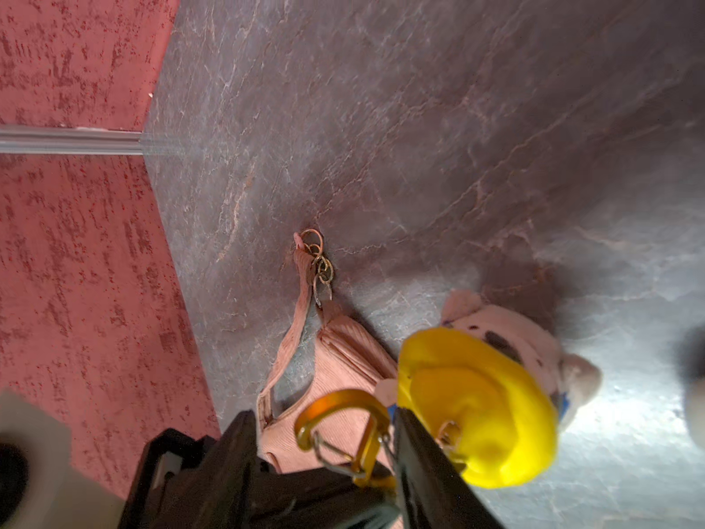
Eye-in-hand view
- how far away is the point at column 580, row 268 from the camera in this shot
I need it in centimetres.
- 15.7 centimeters.
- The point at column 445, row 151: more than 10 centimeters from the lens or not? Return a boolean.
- True
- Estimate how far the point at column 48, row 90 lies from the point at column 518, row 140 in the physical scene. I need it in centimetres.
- 67.5 centimeters.
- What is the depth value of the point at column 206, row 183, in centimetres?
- 40.4 centimeters.
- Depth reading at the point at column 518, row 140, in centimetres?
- 16.1 centimeters.
